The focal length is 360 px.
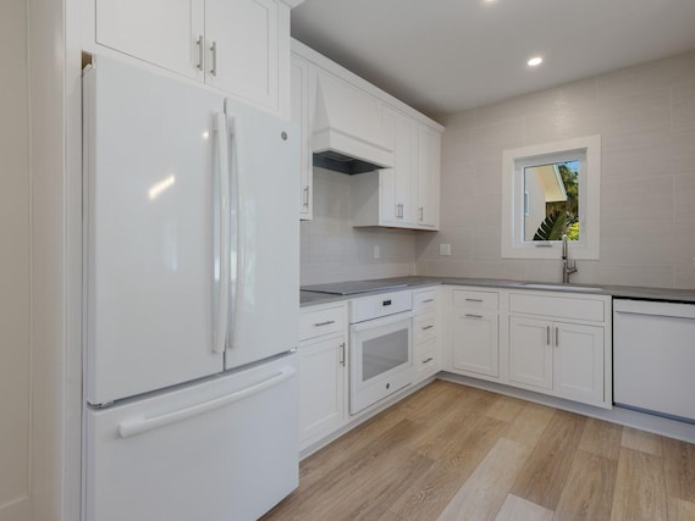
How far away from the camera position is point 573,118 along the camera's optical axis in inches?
118

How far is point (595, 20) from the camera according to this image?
221 cm

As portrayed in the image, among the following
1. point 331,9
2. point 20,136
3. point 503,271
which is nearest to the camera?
point 20,136

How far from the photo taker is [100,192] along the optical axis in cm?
107

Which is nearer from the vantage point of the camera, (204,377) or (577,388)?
(204,377)

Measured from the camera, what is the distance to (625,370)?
2.33 metres

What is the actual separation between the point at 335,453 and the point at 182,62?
6.81ft

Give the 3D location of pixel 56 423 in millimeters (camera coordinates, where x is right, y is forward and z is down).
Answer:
(-913, 1135, 514)

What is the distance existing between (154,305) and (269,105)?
1.06 meters

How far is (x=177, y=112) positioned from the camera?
123 cm

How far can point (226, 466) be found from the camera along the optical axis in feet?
4.52

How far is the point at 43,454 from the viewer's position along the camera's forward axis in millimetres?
1331

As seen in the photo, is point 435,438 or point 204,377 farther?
point 435,438

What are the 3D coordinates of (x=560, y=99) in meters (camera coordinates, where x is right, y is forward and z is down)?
(1.81, 3.07, -1.37)

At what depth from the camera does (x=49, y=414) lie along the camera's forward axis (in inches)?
48.3

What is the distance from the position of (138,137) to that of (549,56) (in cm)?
281

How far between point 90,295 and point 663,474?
2.71 metres

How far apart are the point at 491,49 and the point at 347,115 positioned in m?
1.12

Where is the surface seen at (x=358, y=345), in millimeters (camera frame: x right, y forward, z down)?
(70, 2279, 540)

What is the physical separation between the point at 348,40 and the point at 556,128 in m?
1.92

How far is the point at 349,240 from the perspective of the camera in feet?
10.2

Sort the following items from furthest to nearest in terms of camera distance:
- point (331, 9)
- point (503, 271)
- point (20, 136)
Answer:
point (503, 271), point (331, 9), point (20, 136)
